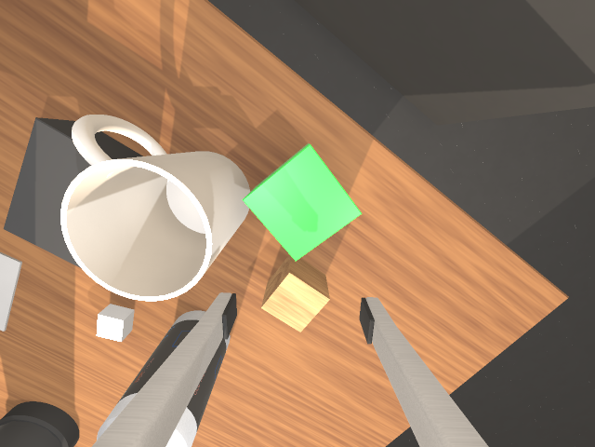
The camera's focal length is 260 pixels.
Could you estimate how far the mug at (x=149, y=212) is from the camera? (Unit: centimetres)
20.8 centimetres
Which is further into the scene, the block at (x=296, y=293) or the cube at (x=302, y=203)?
the block
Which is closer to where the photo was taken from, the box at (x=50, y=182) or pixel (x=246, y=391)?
the box at (x=50, y=182)
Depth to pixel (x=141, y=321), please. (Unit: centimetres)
28.3 centimetres
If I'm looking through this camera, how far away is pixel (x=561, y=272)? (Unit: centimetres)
98.6 centimetres
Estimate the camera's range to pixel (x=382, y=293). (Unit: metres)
0.268 metres
